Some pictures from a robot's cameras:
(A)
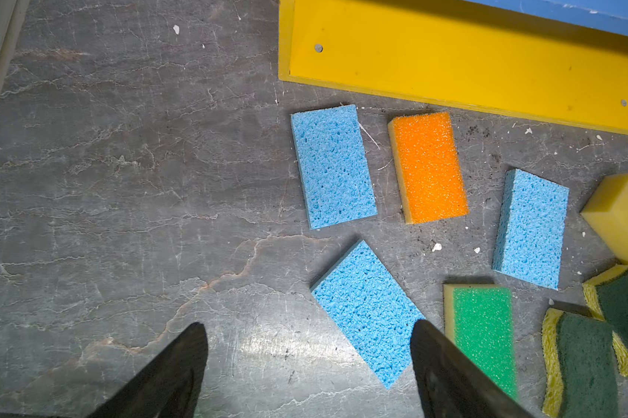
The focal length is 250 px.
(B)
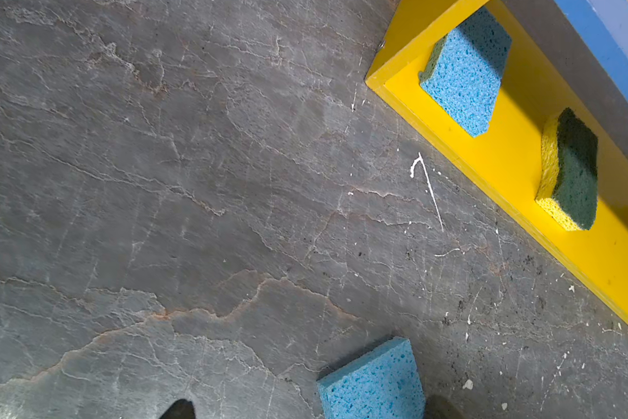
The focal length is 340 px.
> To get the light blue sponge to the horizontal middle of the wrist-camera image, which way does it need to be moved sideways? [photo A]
left
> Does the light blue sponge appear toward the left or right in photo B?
right
